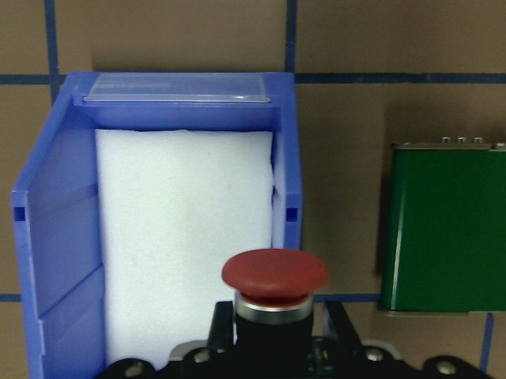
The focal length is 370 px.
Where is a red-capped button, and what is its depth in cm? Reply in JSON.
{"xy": [273, 274], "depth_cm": 14.5}
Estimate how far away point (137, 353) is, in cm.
37.9
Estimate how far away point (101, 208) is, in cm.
35.1
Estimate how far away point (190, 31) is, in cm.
36.9
